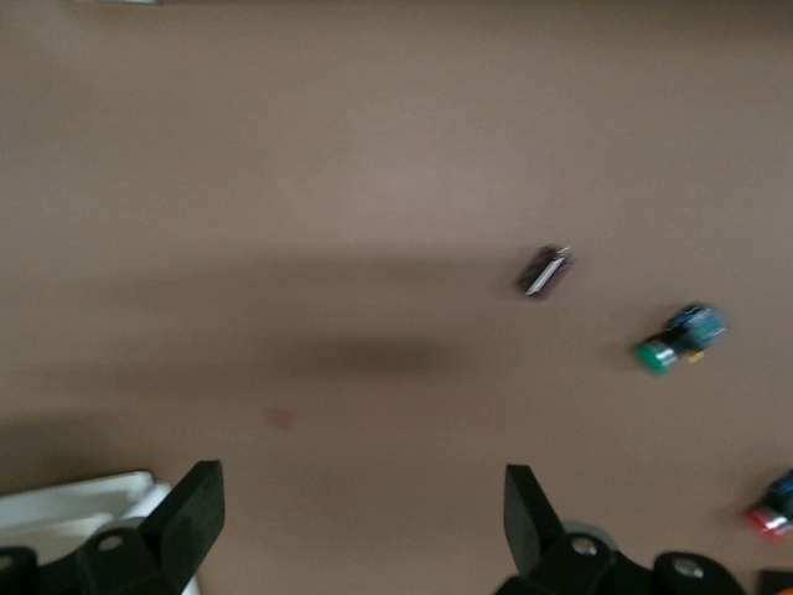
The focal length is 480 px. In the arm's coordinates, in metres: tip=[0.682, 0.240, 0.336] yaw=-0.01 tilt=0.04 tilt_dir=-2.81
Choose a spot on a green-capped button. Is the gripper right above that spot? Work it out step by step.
Green-capped button: at (675, 341)
Spot straight below the gripper: (399, 314)
Gap right in the picture ~ 0.274 m
Gap up in the picture ~ -0.026 m
Picture right, in the arm's axes = (cos(yaw), sin(yaw)) = (cos(-0.01), sin(-0.01)) = (1.000, -0.010)
Picture up, in the arm's axes = (-sin(yaw), cos(yaw)) = (0.010, 1.000)
Move = gap right * picture right + gap up * picture up = 0.274 * (1.000, -0.010) + (-0.026) * (0.010, 1.000) = (0.274, -0.029) m
Goal = tip + move = (0.682, 0.240) + (0.274, -0.029) = (0.956, 0.211) m
Length of the move = sqrt(0.274**2 + (-0.029)**2) = 0.276 m
Lined up (within 0.02 m)? 0.276 >= 0.02, so no
